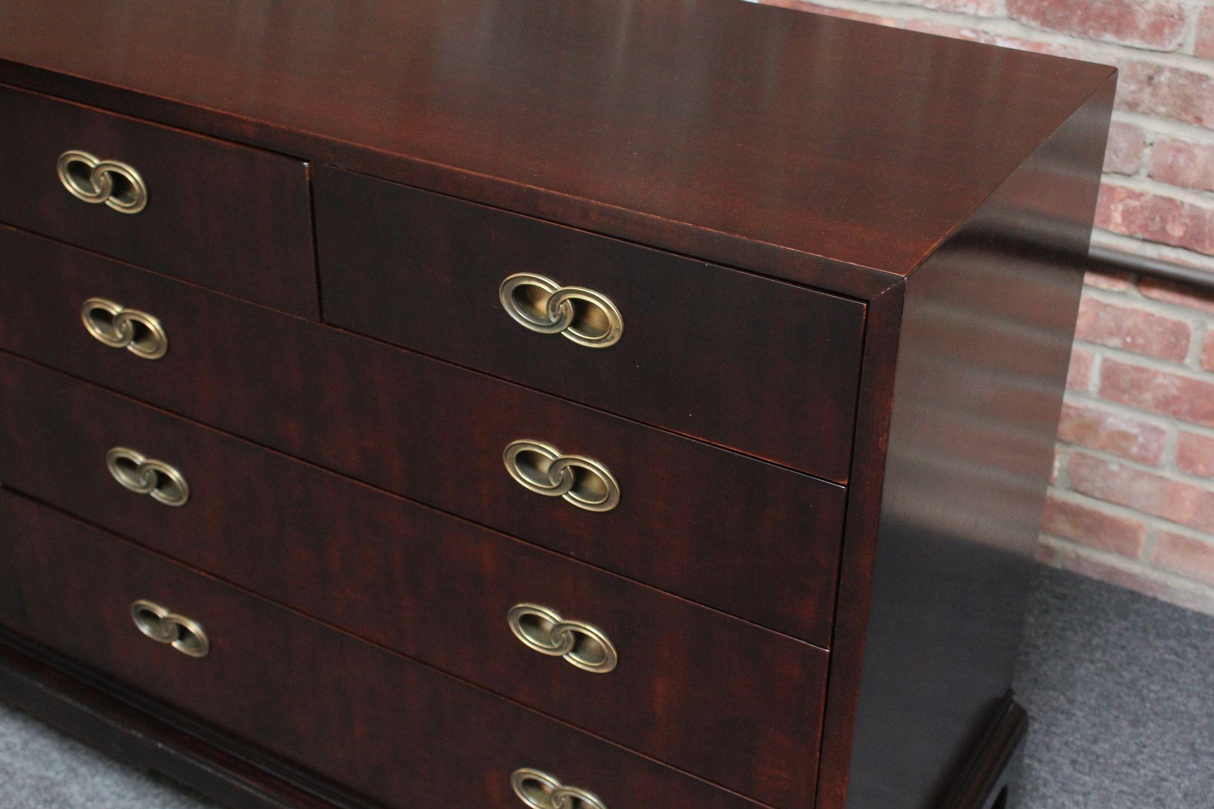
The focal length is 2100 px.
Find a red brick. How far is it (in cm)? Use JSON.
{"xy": [1131, 329], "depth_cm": 251.3}
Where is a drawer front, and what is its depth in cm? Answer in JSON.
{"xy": [660, 303], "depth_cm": 162.5}
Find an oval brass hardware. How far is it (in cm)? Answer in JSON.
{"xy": [562, 310], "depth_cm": 168.0}
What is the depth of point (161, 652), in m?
2.231
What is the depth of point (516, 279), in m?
1.689
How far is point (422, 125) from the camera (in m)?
1.757
